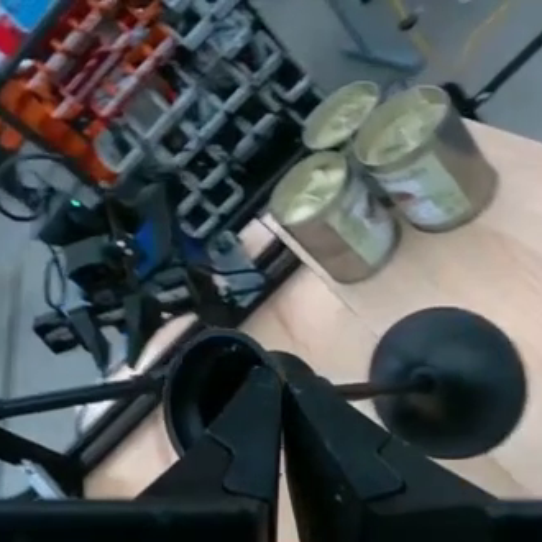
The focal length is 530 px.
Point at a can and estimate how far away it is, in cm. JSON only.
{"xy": [416, 150], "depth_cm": 38.0}
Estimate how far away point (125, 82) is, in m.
2.220
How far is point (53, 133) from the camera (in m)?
2.625
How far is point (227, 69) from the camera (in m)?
2.279
